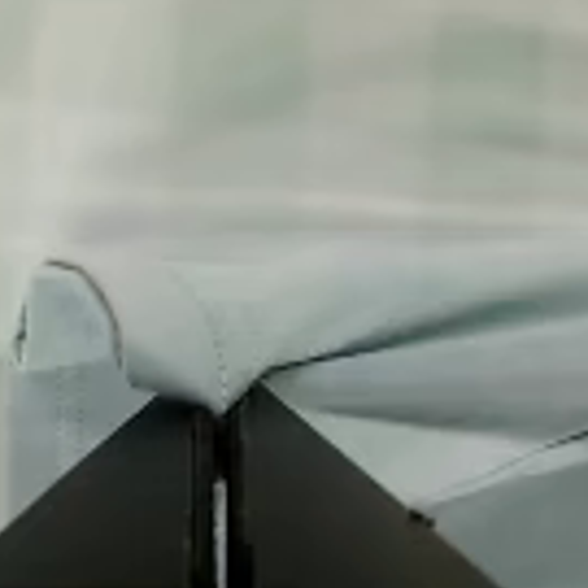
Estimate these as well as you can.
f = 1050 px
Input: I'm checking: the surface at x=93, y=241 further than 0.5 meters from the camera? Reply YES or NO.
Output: NO
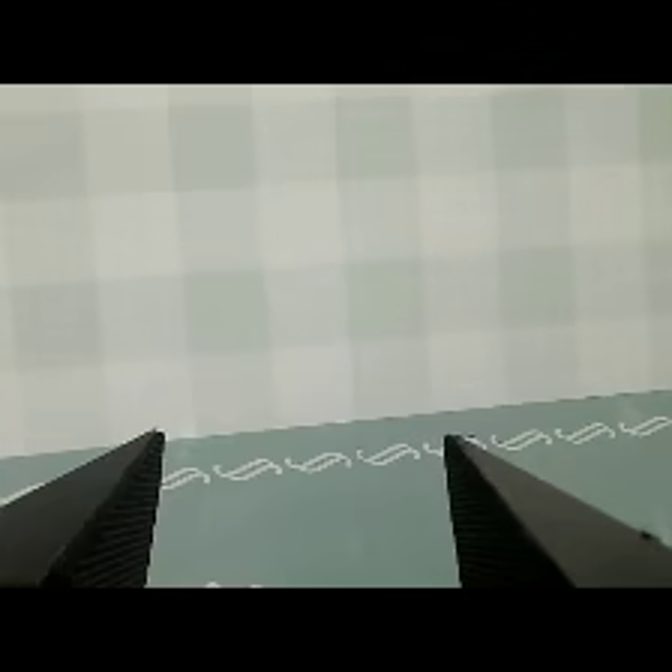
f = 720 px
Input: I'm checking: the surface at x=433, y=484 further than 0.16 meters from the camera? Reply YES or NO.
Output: YES
